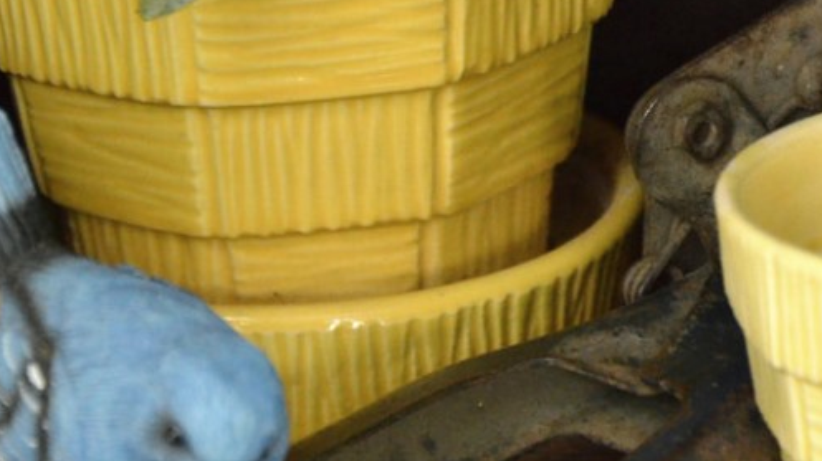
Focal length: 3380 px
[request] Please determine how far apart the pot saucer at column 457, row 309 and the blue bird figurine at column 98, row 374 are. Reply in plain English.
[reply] Looks like 11.0cm.
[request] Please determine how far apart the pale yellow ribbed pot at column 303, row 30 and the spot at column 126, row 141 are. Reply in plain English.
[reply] Looks like 4.3cm.
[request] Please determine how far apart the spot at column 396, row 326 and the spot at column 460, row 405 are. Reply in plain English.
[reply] Looks like 2.8cm.
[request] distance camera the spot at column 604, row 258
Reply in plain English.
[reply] Roughly 61.6cm.
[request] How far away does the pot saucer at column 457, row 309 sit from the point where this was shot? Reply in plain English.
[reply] Estimated at 59.5cm.
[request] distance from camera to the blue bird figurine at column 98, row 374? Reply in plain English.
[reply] About 50.1cm from the camera.
